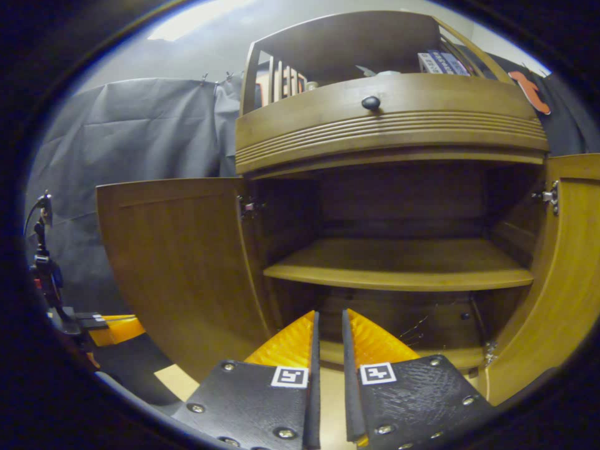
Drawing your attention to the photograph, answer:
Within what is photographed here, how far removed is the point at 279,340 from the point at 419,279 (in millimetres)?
300

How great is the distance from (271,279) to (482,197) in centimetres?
65.6

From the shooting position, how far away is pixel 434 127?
18.7 cm

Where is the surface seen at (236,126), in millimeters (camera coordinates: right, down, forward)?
(-142, -237, 368)

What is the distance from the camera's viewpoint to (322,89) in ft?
0.840

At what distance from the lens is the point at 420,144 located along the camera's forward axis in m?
0.205

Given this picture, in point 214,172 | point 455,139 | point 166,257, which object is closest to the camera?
point 455,139

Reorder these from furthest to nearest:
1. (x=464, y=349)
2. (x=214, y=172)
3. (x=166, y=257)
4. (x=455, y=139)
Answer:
1. (x=214, y=172)
2. (x=464, y=349)
3. (x=166, y=257)
4. (x=455, y=139)

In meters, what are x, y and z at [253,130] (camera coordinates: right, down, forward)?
(-0.095, -0.205, 0.344)

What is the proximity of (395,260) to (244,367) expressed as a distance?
412mm

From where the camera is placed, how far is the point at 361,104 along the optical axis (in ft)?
0.728

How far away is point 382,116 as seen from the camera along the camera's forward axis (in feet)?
0.722

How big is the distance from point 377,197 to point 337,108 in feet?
1.324

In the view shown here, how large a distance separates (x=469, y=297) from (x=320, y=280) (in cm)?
64.7

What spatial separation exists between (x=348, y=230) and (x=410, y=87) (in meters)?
0.535

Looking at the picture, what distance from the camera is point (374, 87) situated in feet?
0.700

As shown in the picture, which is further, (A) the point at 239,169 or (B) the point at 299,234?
(B) the point at 299,234

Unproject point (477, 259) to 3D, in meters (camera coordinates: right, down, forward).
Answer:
(0.379, 0.084, 0.302)

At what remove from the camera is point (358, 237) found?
24.86 inches

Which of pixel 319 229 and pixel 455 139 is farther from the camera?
pixel 319 229

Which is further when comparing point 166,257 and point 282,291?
point 282,291

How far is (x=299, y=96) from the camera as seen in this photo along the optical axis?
0.918ft

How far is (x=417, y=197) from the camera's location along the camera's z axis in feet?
1.720
